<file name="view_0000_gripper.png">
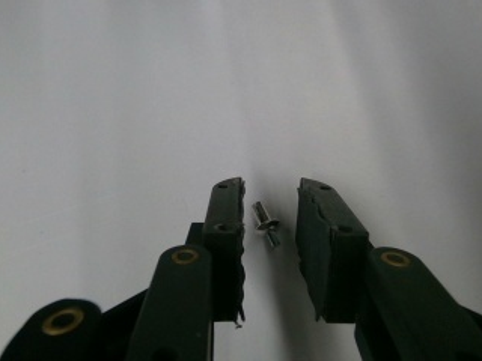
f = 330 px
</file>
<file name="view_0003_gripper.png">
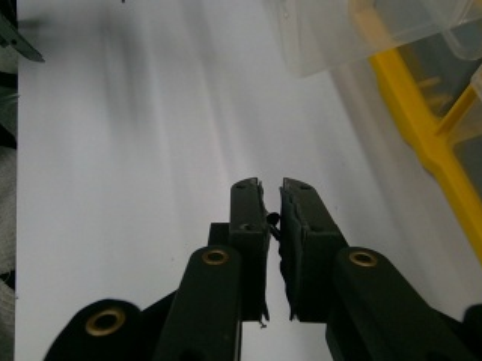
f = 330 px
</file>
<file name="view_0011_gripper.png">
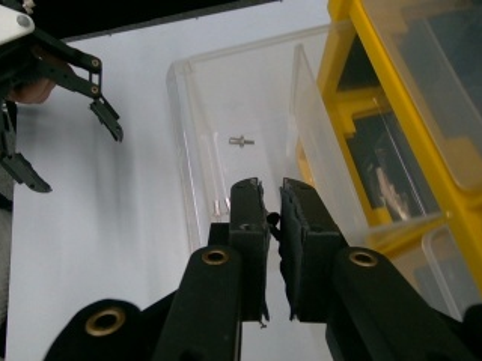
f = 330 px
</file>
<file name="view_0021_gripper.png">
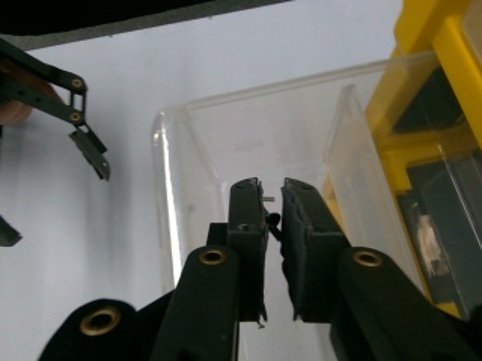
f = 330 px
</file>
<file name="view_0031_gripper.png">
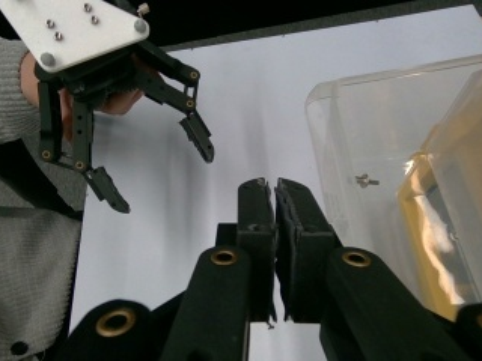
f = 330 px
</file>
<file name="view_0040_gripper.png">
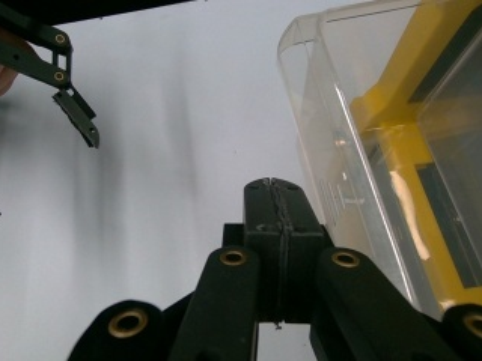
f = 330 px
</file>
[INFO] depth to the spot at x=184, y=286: 27.0 cm
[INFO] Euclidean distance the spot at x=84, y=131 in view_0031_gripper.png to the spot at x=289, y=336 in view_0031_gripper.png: 23.6 cm
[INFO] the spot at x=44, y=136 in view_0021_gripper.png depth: 36.5 cm
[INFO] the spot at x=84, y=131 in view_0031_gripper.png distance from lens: 23.1 cm
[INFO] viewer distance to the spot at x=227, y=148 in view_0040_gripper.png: 31.7 cm
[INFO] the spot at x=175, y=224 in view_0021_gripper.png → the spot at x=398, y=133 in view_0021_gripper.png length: 13.6 cm
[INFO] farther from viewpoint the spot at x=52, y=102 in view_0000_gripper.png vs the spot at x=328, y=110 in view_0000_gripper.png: the spot at x=52, y=102 in view_0000_gripper.png
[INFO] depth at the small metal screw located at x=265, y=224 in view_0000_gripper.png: 11.5 cm
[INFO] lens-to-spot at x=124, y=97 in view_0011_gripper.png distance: 42.8 cm
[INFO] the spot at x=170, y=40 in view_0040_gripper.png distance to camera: 37.2 cm
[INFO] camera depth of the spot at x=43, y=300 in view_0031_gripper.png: 38.0 cm
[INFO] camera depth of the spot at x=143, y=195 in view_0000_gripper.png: 13.0 cm
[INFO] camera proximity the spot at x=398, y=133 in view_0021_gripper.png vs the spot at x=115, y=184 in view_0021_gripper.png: the spot at x=398, y=133 in view_0021_gripper.png
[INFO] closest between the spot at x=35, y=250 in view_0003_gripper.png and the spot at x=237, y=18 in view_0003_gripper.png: the spot at x=35, y=250 in view_0003_gripper.png
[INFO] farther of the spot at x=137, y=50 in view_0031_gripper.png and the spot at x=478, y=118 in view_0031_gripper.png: the spot at x=137, y=50 in view_0031_gripper.png
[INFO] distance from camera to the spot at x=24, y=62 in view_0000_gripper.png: 16.1 cm
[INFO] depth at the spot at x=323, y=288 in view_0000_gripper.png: 7.1 cm
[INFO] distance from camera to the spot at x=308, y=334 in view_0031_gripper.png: 28.5 cm
